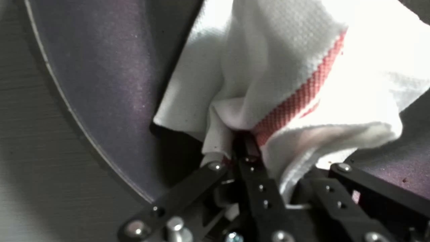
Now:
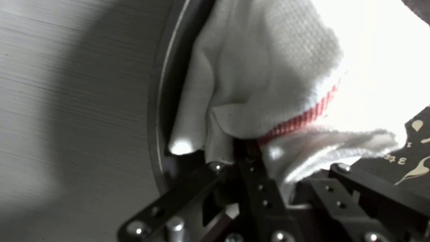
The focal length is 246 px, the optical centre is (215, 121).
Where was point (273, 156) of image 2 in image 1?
moved
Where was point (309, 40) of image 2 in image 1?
moved
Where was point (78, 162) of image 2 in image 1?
[17, 149]
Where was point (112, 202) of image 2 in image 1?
[72, 185]
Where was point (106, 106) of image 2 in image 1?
[14, 65]
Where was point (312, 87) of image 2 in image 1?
moved
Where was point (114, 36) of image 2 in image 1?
out of view
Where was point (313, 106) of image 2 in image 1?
moved
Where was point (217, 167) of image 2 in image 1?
on the gripper
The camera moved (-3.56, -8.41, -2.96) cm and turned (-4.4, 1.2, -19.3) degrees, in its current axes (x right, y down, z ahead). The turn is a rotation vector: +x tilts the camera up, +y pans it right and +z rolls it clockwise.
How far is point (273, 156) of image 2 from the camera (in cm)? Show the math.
In image 1: it moved, so can't triangulate
Depth ≈ 12.3 cm
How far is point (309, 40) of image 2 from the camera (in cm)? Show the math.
In image 1: it moved, so can't triangulate
Depth ≈ 10.6 cm
